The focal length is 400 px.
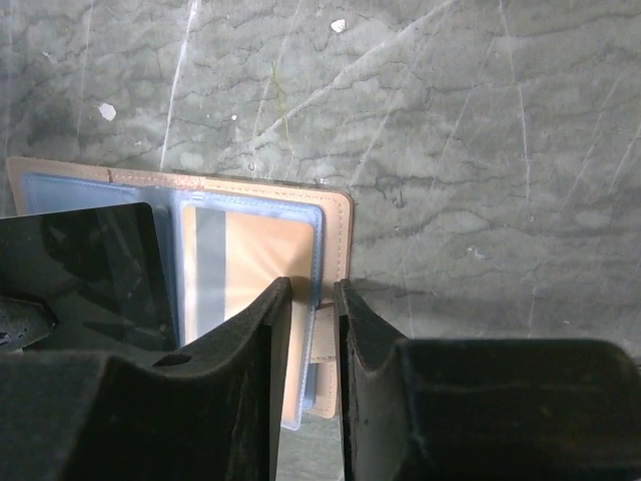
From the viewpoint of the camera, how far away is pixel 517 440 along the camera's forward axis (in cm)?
2.9

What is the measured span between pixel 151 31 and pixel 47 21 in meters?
0.045

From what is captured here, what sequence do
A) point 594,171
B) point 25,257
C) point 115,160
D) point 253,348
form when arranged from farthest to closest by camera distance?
1. point 115,160
2. point 25,257
3. point 594,171
4. point 253,348

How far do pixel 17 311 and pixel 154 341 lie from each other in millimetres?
51

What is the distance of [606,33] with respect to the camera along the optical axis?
0.350 ft

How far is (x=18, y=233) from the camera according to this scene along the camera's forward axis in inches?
5.54

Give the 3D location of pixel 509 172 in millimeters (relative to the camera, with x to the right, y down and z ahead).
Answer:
(58, -21, 125)

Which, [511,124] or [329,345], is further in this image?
[329,345]

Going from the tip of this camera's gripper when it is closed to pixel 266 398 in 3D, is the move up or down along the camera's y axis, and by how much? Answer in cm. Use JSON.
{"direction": "down", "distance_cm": 1.9}

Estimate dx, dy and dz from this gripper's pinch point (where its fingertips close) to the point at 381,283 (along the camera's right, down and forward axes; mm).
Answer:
(23, 0, 1)

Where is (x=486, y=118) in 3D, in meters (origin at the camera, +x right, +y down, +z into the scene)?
(0.049, -0.037, 0.122)

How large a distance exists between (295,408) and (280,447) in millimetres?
37

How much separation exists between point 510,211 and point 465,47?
5.3 centimetres

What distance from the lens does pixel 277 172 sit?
5.73 inches

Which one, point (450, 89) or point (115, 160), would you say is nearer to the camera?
point (450, 89)

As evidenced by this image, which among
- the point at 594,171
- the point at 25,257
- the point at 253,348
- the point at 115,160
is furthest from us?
the point at 115,160

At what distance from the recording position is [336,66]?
0.128 metres

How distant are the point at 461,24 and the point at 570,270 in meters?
0.086

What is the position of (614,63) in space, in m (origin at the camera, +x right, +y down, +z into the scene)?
(0.080, -0.048, 0.108)

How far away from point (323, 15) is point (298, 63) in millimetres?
16

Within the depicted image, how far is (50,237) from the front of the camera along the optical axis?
0.144 metres

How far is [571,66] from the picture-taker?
4.38 inches

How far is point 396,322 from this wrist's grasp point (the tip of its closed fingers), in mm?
34

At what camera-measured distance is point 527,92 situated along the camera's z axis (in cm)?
11.6

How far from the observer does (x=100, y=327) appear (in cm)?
15.8

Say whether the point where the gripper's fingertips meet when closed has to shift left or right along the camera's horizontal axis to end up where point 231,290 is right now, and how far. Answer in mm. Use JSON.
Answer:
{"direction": "left", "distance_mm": 37}
